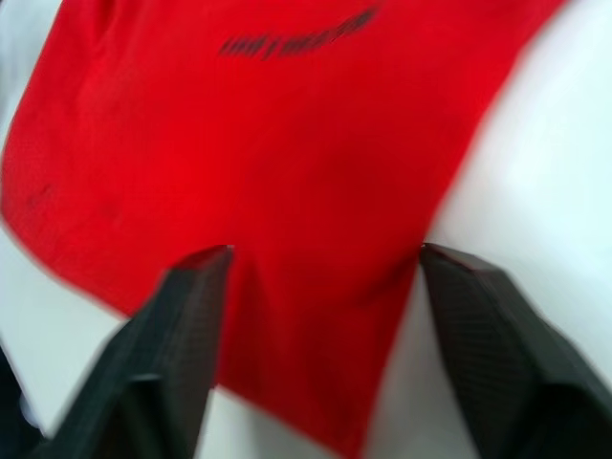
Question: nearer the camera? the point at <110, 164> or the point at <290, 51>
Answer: The point at <290, 51>

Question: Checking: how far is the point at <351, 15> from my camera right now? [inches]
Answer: About 4.6 in

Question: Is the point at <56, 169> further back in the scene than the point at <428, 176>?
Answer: Yes

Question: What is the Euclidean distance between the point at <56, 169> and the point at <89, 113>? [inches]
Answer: About 1.2 in

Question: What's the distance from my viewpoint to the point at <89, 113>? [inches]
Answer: About 7.1 in

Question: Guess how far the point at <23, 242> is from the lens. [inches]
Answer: About 7.0 in

